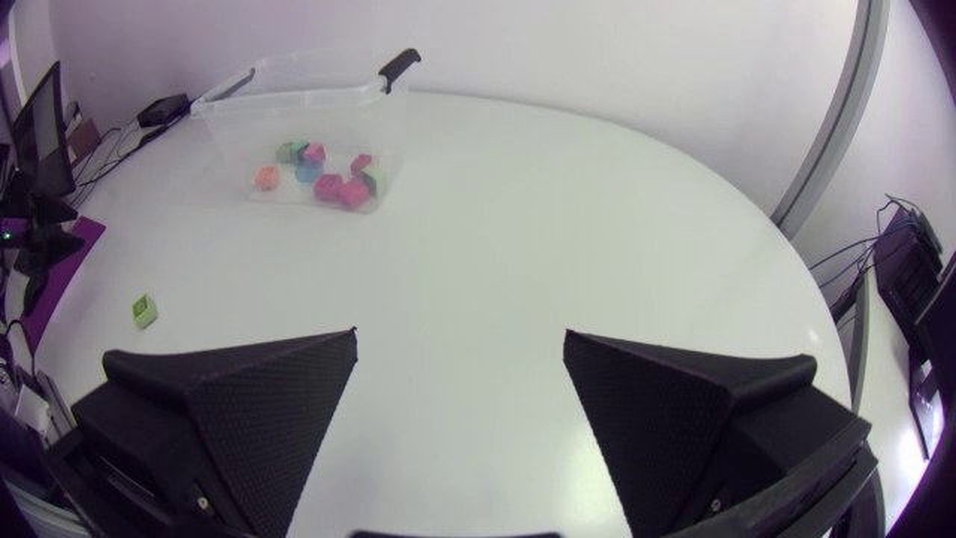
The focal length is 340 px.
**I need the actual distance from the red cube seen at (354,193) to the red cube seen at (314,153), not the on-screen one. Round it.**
7 cm

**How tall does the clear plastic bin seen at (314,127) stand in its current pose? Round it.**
18 cm

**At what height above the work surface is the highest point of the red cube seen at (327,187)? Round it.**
5 cm

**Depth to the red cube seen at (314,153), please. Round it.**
36 cm

